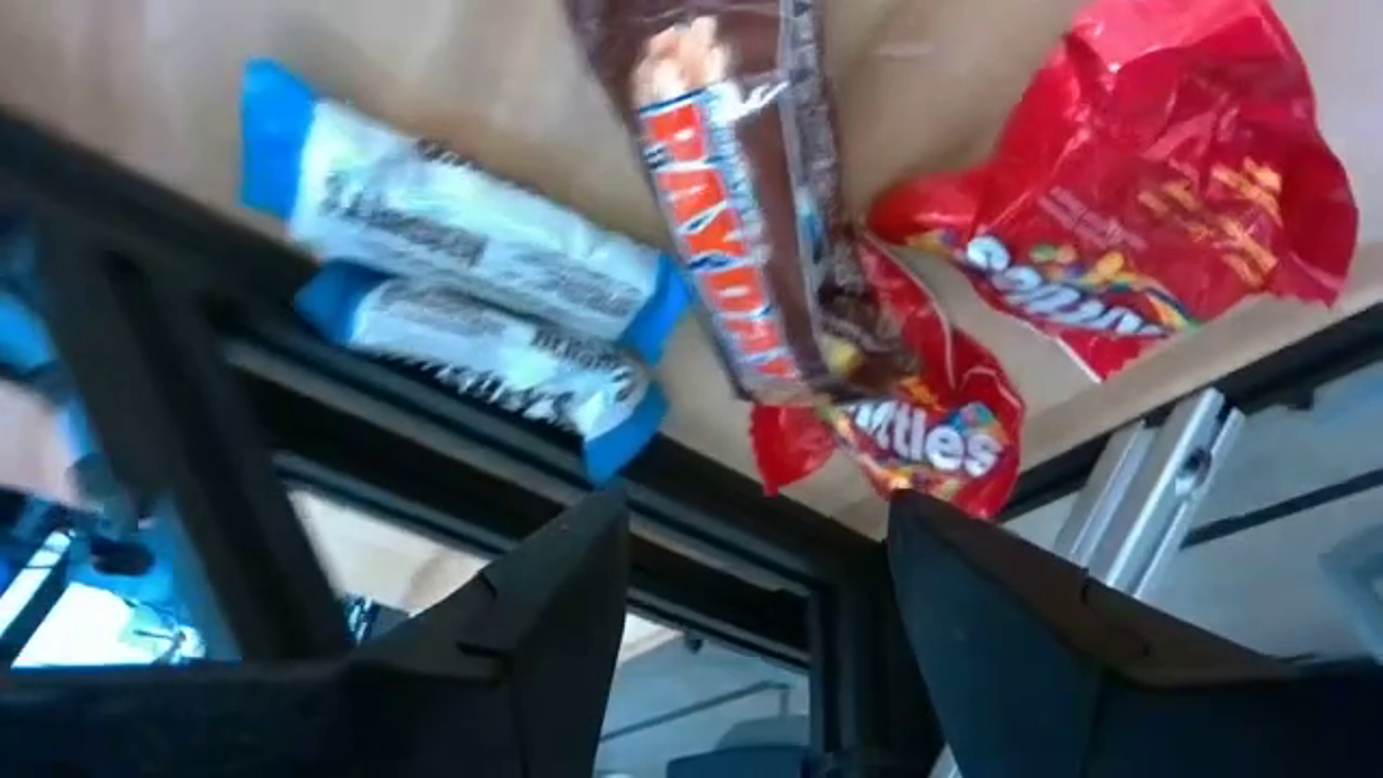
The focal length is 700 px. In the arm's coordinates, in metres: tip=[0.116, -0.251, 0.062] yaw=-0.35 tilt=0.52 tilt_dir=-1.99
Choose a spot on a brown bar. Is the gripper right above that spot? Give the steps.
Brown bar: at (735, 238)
Spot straight below the gripper: (758, 348)
Gap right in the image ≈ -0.005 m
Gap up in the image ≈ 0.022 m
Image right, in the arm's axes = (cos(yaw), sin(yaw)) = (cos(-0.35), sin(-0.35)) = (0.939, -0.343)
Image up, in the arm's axes = (-sin(yaw), cos(yaw)) = (0.343, 0.939)
Move = gap right × image right + gap up × image up = -0.005 × (0.939, -0.343) + 0.022 × (0.343, 0.939) = (0.003, 0.022) m
New position = tip + move = (0.116, -0.251) + (0.003, 0.022) = (0.119, -0.229) m
Distance to move = √(0.003² + 0.022²) = 0.022 m
Lined up (within 0.02 m)? 0.022 ≥ 0.02, so no
